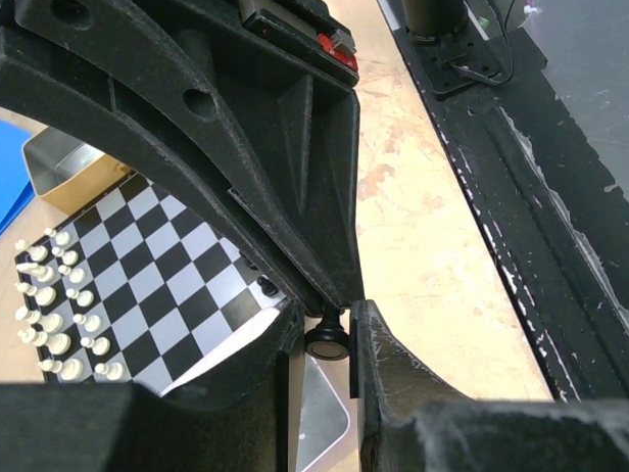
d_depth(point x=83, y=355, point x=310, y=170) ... 274 mm
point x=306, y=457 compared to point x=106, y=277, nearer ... point x=306, y=457
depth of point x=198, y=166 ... 140 mm
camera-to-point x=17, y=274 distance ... 515 mm
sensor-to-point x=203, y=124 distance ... 125 mm
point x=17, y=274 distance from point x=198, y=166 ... 479 mm
